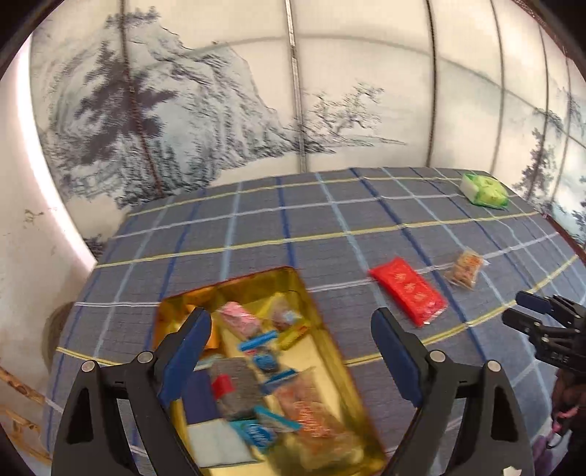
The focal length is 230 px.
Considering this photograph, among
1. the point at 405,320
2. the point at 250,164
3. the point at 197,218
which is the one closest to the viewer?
the point at 405,320

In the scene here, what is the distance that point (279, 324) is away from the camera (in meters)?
0.24

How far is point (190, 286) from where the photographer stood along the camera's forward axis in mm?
317

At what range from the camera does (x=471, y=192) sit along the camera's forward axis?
43.6cm

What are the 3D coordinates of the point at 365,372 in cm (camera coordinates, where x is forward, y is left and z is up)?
(20.4, -7.8, -13.0)

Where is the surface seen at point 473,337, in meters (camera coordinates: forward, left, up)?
(0.202, -0.233, -0.114)

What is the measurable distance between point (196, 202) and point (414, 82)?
79.7 cm

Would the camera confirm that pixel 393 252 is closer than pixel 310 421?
No

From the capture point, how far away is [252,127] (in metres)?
0.61

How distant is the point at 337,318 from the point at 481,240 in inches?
13.65

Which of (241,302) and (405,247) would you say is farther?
(405,247)

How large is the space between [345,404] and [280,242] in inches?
10.59

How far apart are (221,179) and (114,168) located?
0.40m

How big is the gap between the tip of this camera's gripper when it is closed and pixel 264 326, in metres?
0.14

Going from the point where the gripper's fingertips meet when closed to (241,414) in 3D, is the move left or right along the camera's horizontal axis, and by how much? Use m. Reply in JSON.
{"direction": "left", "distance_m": 0.043}

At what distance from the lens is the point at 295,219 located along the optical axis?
42.9cm

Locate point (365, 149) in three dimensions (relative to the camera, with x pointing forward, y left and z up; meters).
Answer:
(0.689, -0.252, 0.340)

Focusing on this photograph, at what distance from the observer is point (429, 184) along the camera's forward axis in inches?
20.49

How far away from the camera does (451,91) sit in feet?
1.73

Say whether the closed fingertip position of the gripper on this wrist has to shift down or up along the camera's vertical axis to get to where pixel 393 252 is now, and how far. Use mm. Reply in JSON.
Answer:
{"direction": "up", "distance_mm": 30}

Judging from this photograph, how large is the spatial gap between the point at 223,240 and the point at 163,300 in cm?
18.6

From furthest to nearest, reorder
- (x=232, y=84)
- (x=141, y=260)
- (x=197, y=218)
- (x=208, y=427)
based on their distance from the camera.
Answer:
(x=232, y=84), (x=197, y=218), (x=141, y=260), (x=208, y=427)

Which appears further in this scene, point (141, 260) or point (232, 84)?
point (232, 84)

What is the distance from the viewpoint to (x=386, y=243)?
352 mm

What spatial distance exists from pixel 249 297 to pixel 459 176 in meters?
0.75

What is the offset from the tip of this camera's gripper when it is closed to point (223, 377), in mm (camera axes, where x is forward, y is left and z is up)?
(43, 61, -81)

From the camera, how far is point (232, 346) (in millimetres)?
239
